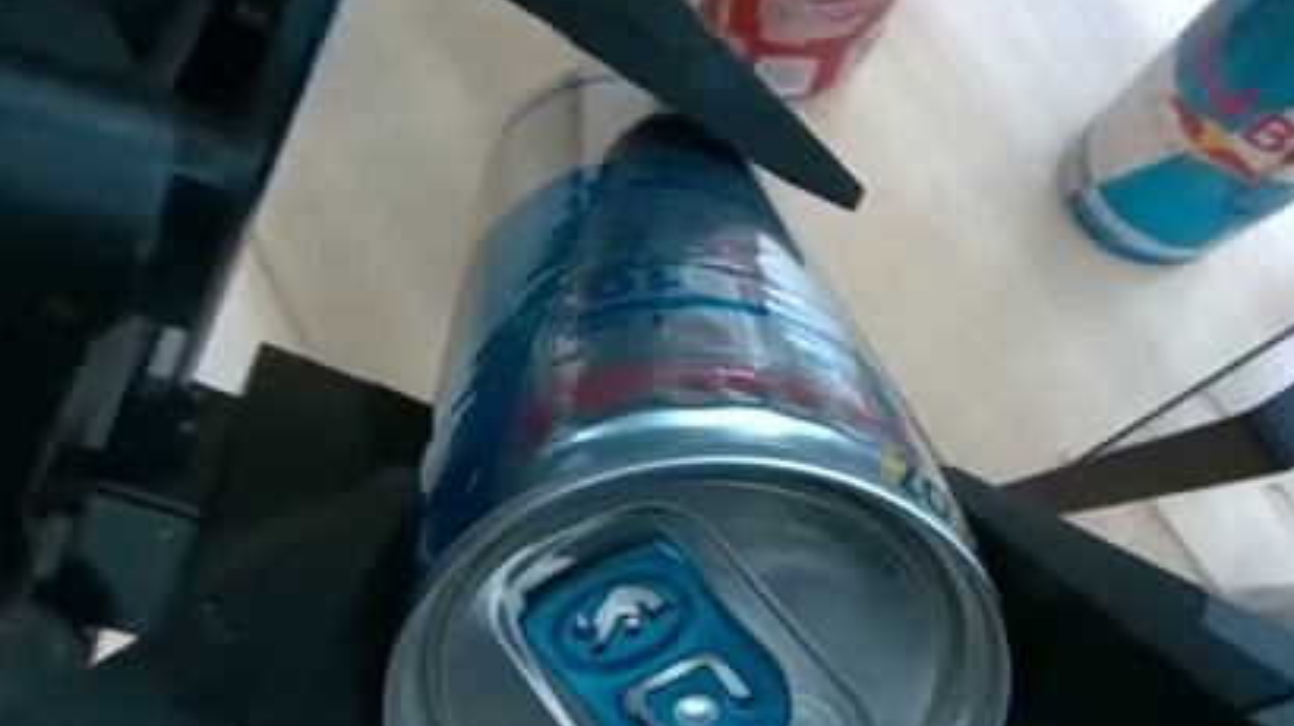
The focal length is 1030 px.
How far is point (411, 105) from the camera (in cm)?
37.4
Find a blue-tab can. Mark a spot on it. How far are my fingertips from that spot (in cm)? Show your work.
Where the fingertips would meet: at (696, 518), depth ≈ 10.9 cm
Blue-tab can: at (699, 686), depth ≈ 8.6 cm
Forward = object depth − fingertip depth = 8.6 − 10.9 = -2.3 cm
Right of the fingertips ≈ -0.2 cm
Down from the fingertips ≈ 1.0 cm
Straight-line distance = √(forward² + right² + down²) = √((-2.3)² + (-0.2)² + 1.0²) = 2.5 cm
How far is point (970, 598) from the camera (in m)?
0.08
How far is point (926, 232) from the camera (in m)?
0.32
